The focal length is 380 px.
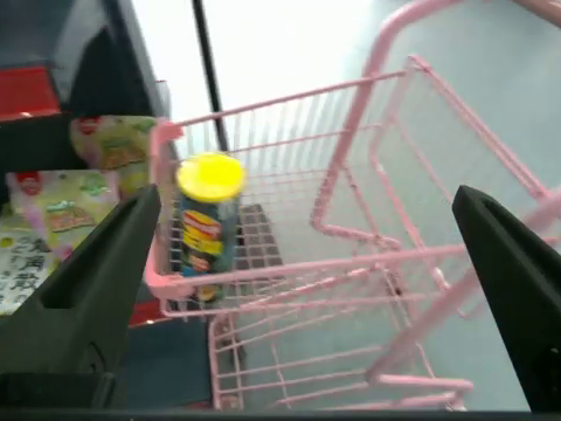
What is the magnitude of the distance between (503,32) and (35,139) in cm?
261.9

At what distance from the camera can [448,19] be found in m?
2.485

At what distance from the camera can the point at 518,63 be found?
2.099 metres

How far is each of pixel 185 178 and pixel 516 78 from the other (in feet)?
7.214

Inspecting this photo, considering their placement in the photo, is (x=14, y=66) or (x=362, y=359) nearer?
(x=14, y=66)

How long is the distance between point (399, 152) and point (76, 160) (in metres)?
1.275

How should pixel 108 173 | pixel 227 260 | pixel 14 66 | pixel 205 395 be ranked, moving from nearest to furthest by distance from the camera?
pixel 14 66, pixel 227 260, pixel 108 173, pixel 205 395

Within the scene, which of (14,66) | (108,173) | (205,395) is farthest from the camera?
(205,395)

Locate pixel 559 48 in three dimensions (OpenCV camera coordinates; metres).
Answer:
(1.590, -0.925, 2.205)

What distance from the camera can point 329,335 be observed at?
3.620 feet

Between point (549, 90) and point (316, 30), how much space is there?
4.314 ft

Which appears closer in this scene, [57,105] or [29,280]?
[57,105]

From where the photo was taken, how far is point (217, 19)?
8.064 feet

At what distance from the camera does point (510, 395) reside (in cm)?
100.6

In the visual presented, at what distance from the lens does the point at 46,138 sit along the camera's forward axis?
0.703 m

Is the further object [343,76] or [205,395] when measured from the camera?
[343,76]

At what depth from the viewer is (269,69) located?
209.6 cm

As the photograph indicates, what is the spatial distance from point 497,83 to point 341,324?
5.297 ft

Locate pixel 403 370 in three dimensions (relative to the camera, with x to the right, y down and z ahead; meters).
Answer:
(0.323, 0.420, 1.010)

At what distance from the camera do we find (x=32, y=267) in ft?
2.140

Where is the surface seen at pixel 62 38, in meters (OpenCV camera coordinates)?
(-0.204, -0.161, 0.353)

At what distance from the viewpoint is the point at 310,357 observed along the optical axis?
3.482 ft

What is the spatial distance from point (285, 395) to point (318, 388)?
0.092 m
